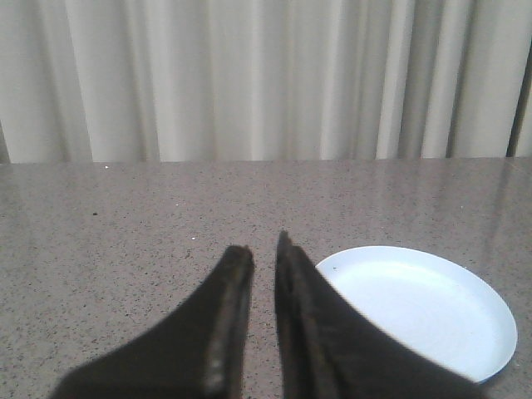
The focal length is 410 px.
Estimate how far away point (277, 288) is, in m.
0.12
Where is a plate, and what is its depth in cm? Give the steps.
Pixel: (421, 308)
Edge pixels: (344, 250), (512, 355)
Size in pixels = √((512 − 344)² + (355 − 250)²) = 198 px
Physical size ≈ 18.0 cm
Depth = focal length × physical size / size in pixels = 410 × 18.0 / 198 = 37.3 cm
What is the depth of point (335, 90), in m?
0.73
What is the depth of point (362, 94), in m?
0.76
